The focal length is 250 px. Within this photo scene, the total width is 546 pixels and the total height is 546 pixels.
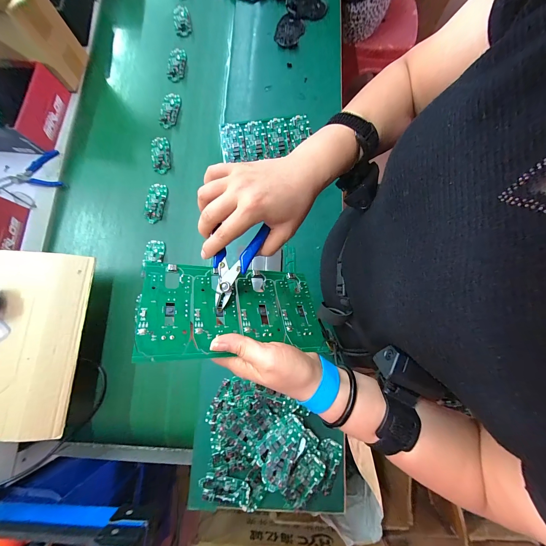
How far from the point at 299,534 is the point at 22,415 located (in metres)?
0.692

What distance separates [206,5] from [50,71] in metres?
0.457

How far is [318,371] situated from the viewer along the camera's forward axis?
240 mm

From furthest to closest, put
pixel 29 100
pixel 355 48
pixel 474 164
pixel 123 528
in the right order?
pixel 355 48 > pixel 29 100 > pixel 123 528 > pixel 474 164

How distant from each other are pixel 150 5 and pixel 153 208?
0.581 meters

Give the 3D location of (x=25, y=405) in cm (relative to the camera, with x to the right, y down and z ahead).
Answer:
(-43.0, 23.0, 43.3)

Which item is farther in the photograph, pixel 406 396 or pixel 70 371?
pixel 70 371

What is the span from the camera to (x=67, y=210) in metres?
0.609

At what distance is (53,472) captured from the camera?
58.9cm

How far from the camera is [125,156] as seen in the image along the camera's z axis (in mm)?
663

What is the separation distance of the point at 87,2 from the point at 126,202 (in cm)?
59.1

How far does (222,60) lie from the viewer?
675mm

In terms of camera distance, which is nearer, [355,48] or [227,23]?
[227,23]

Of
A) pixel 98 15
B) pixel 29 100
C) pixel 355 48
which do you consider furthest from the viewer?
pixel 355 48

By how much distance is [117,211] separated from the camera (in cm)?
63.0

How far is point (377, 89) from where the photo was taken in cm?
29.0

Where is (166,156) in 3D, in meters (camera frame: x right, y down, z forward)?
(-0.263, -0.288, 0.619)

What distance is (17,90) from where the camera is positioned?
575 mm

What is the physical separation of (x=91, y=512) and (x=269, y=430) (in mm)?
352

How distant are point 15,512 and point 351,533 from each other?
2.332 ft

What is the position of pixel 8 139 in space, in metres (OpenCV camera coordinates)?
(-0.602, -0.304, 0.569)

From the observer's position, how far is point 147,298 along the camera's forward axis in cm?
24.4

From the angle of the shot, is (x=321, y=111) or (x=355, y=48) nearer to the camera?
(x=321, y=111)
